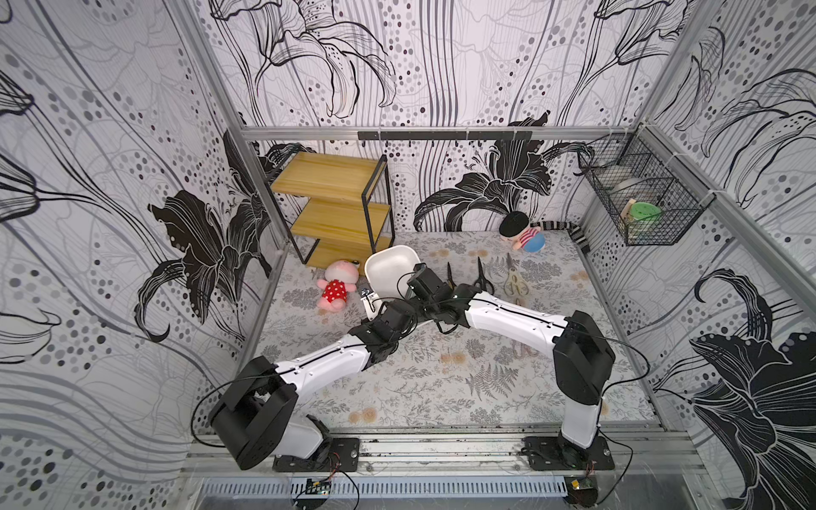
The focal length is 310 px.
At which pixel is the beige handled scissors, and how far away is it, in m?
(513, 285), 1.067 m
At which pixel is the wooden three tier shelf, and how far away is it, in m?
(330, 209), 1.068 m
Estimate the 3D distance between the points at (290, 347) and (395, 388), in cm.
35.0
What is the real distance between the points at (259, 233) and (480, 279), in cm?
80.0
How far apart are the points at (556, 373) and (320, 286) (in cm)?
75.3
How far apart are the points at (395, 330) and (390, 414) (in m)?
0.287
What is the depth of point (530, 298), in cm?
104.0
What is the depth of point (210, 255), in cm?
83.2
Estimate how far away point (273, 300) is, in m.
1.050
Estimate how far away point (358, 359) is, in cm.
58.0
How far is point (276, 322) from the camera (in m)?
0.995
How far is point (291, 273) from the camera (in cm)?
112.0
